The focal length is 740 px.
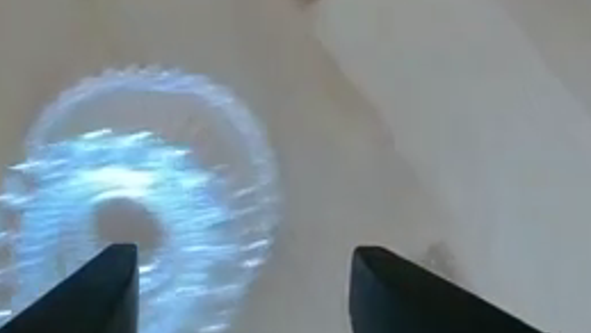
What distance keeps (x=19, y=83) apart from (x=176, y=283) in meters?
0.07

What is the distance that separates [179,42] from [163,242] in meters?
0.05

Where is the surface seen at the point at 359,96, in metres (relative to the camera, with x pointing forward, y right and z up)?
(0.201, 0.016, 0.018)

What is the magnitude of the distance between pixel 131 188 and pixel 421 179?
0.254ft

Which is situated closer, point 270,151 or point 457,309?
point 457,309

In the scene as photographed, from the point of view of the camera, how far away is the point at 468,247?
208 mm

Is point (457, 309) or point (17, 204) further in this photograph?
point (17, 204)

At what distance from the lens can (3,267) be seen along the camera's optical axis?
0.623 feet

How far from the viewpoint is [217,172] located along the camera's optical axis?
0.638 ft

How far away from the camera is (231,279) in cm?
19.7

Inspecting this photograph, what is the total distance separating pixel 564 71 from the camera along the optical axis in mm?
209

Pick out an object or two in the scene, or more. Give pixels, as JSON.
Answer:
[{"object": "glass holder", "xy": [126, 215]}]

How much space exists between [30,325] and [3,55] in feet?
0.43

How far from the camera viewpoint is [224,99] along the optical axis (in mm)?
196

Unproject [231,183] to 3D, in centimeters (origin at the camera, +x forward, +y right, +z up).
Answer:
(19.6, -1.8, -0.4)

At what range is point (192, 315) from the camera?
0.645 ft

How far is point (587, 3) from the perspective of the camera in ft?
0.69

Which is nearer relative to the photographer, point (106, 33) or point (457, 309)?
point (457, 309)
